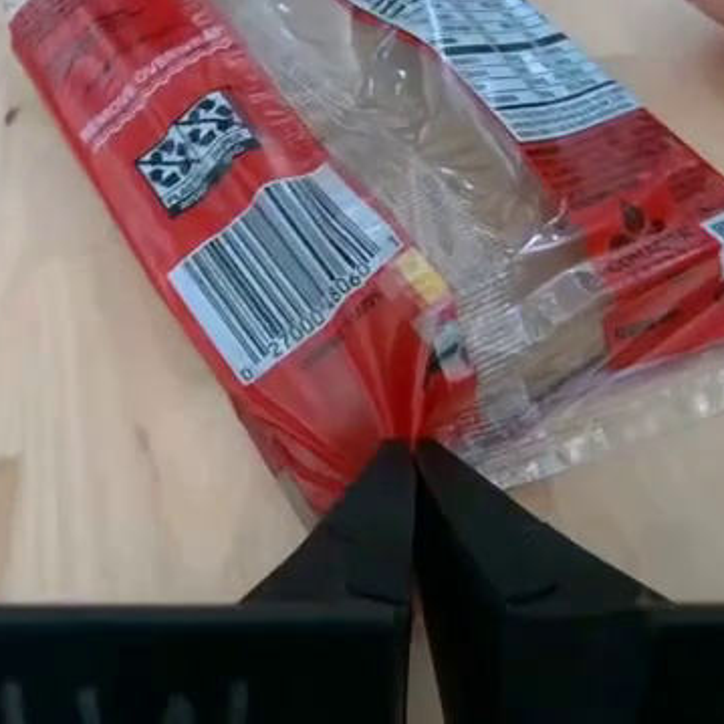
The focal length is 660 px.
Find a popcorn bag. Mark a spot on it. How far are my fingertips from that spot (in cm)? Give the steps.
Where the fingertips would meet: at (411, 481), depth ~ 11.0 cm
Popcorn bag: at (458, 263), depth ~ 11.5 cm
Ahead = object depth - fingertip depth = 11.5 - 11.0 = 0.5 cm
Right of the fingertips ~ 0.9 cm
Down from the fingertips ~ -3.7 cm
Total distance = sqrt(ahead**2 + right**2 + down**2) = sqrt(0.5**2 + 0.9**2 + (-3.7)**2) = 3.8 cm
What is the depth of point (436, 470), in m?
0.093
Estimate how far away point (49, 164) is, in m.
0.149
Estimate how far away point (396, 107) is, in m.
0.133
